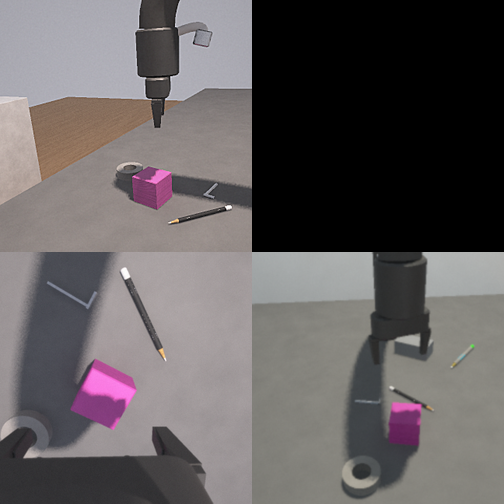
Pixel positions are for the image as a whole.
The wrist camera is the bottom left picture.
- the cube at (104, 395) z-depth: 24.1 cm
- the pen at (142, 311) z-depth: 26.6 cm
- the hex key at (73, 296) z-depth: 25.8 cm
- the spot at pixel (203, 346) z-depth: 29.0 cm
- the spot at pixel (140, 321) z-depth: 27.6 cm
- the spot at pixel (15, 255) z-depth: 24.7 cm
